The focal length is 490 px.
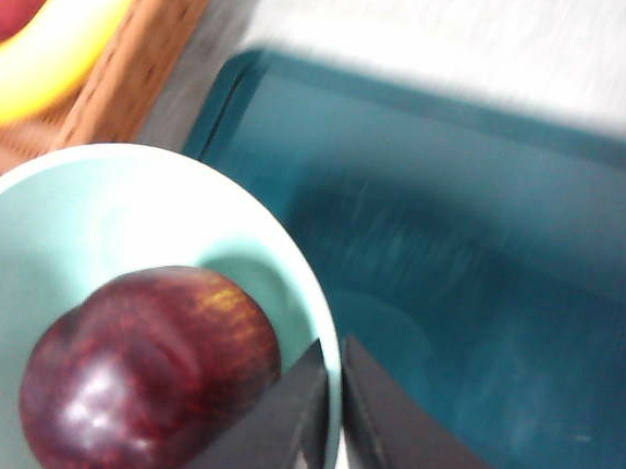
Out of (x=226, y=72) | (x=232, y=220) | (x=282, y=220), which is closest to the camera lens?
(x=232, y=220)

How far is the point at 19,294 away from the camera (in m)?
0.144

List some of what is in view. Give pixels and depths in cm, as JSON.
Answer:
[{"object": "plum", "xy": [151, 373], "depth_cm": 10.6}]

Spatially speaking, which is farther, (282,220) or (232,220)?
(282,220)

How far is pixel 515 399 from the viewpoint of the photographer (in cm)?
20.5

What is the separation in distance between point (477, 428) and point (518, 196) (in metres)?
0.105

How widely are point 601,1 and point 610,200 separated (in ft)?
0.343

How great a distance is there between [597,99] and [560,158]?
35mm

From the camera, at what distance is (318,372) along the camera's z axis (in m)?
0.101

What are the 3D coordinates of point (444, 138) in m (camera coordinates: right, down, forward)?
(0.065, -0.048, 0.242)

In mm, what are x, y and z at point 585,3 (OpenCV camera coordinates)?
(135, -115, 240)

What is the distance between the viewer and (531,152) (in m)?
0.227

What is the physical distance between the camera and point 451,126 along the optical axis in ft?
0.795

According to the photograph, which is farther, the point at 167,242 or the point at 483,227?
the point at 483,227

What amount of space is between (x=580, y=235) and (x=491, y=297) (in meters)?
0.047

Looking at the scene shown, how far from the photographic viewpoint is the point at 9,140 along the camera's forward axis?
316 millimetres

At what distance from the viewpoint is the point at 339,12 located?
280 mm

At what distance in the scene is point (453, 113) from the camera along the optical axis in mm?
244
